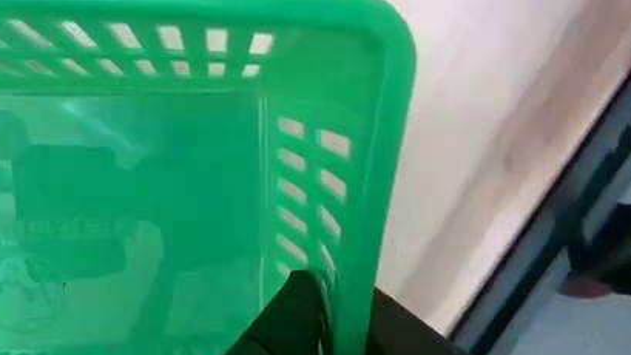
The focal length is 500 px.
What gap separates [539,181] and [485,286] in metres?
0.03

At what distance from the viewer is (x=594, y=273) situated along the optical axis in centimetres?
15.6

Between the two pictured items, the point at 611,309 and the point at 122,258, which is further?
the point at 611,309

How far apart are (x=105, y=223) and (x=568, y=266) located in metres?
0.13

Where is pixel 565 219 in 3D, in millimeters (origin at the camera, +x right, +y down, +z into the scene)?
(73, 13, 152)

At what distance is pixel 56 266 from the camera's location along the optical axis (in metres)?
0.12

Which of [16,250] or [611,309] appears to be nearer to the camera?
[16,250]

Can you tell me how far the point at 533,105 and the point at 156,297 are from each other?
11.5 cm

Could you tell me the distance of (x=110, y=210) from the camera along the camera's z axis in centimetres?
12.0

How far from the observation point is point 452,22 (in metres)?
0.13

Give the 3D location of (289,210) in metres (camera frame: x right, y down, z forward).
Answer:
(-0.007, 0.008, 0.120)

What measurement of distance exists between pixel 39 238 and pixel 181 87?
0.170 ft

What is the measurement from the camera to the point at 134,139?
118 mm

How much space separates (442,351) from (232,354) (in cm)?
2.9

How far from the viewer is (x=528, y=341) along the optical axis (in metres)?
0.16

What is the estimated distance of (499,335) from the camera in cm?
15.5

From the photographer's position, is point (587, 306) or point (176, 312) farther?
point (587, 306)

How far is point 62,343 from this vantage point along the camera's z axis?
0.409ft

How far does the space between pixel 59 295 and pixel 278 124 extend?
0.07m

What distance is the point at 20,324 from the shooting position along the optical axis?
0.398 ft

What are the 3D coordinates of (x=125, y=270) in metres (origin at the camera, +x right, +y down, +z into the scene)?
(-0.049, 0.024, 0.124)
